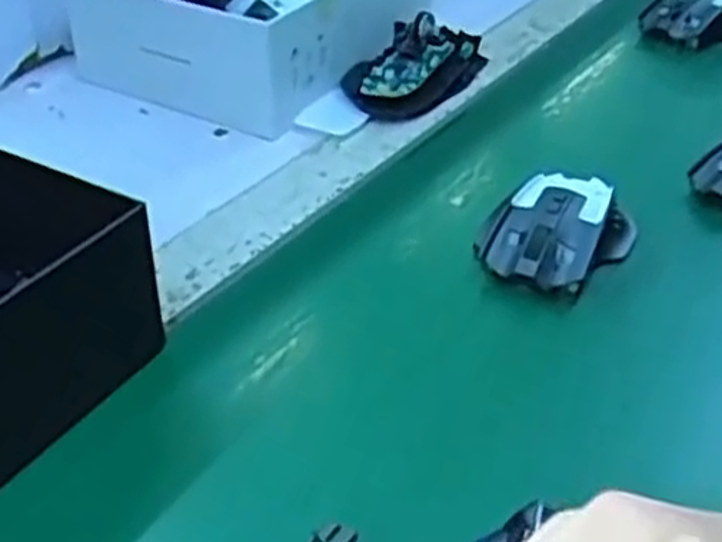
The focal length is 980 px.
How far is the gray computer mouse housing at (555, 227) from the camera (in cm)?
56.8
